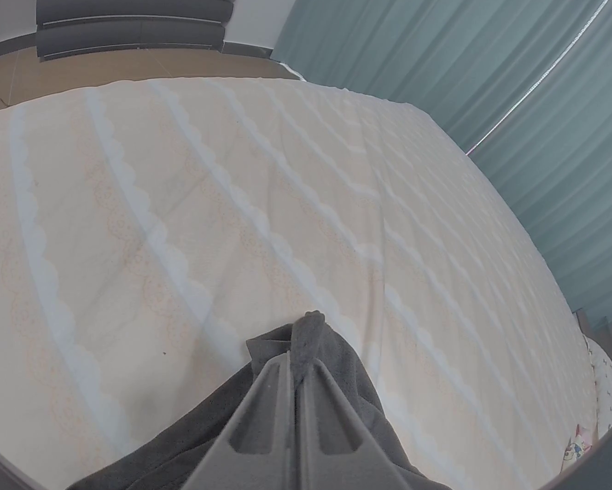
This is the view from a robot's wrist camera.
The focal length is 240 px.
Tell me the distance from the viewpoint to the point at (392, 315). Answer in cm. Format: JSON
=> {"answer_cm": 20.7}
Tell me the distance from the viewpoint to the point at (159, 368). Answer in cm. Format: JSON
=> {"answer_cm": 10.7}
Tell me the distance from the viewpoint to the point at (166, 154). Answer in cm. Format: JSON
=> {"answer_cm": 18.0}
Tell me the distance from the viewpoint to the point at (169, 125). Answer in cm. Format: JSON
=> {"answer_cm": 19.6}
